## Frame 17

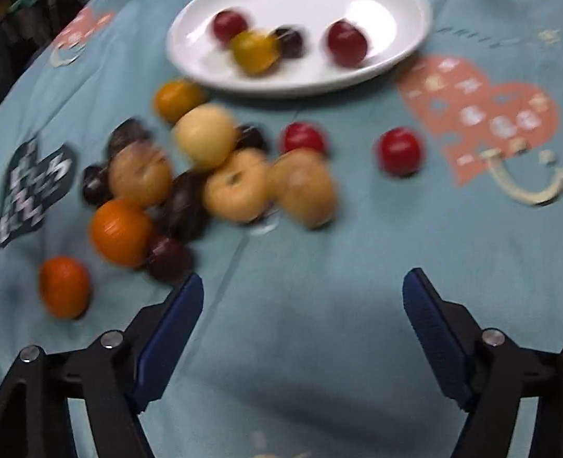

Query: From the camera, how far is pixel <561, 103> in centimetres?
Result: 19.2 cm, roughly.
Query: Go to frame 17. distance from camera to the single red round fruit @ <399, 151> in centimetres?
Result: 18.6 cm.
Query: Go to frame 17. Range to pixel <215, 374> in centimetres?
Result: It's roughly 17.1 cm from the lens.
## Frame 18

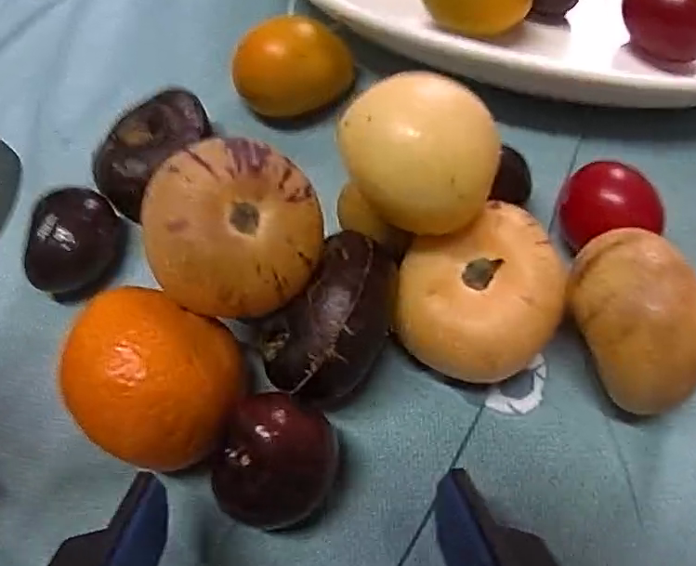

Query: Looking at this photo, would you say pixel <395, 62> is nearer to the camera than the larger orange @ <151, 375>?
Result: no
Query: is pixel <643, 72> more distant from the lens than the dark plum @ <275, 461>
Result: yes
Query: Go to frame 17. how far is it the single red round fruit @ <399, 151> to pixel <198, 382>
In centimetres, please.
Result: Roughly 18.7 cm.
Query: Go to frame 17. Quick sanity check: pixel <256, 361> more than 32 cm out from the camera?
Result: no
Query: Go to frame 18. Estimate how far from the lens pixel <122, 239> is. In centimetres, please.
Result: Estimated at 17.9 cm.
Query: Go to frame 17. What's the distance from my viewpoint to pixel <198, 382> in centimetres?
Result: Pixel <198, 382> sits about 17.0 cm away.
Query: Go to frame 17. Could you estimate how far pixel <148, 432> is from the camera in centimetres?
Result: 15.8 cm or so.
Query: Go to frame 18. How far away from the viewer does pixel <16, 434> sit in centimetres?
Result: Roughly 14.7 cm.
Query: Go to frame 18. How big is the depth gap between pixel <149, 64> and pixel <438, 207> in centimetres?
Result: 10.3 cm farther.
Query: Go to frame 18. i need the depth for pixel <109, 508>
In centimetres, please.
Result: Close to 13.5 cm.
